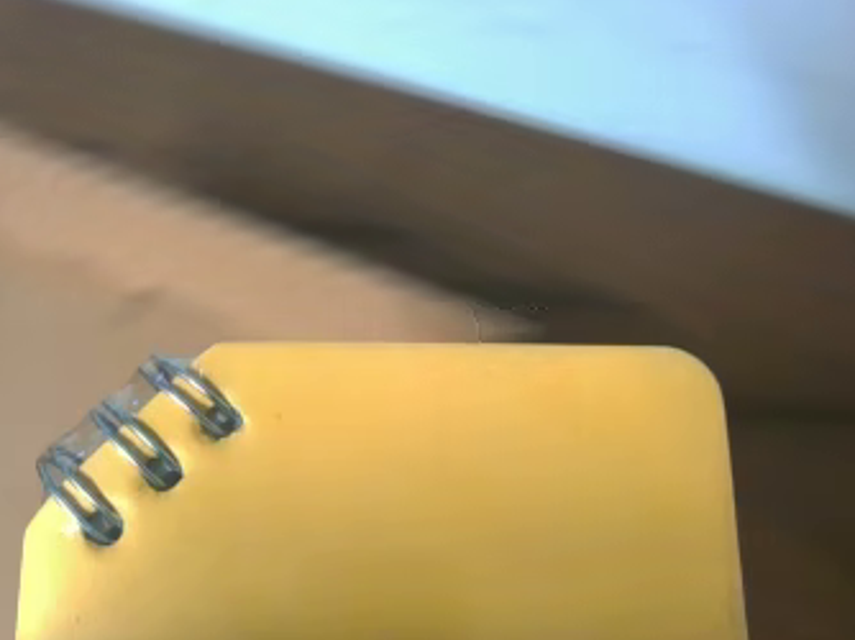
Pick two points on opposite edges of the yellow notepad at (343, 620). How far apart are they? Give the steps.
Real size ≈ 7.4 cm
Opposite edges: (19, 620), (743, 620)
Apparent size = 743 − 19 = 724 px
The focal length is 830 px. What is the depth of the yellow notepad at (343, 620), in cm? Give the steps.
Depth = focal length × real size / apparent size = 830 × 7.4 / 724 = 8.5 cm
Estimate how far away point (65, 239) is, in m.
0.243
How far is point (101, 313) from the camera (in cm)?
23.4
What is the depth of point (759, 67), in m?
0.278
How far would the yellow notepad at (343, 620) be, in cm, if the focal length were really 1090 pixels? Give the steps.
Depth = focal length × real size / apparent size = 1090 × 7.4 / 724 = 11.1 cm
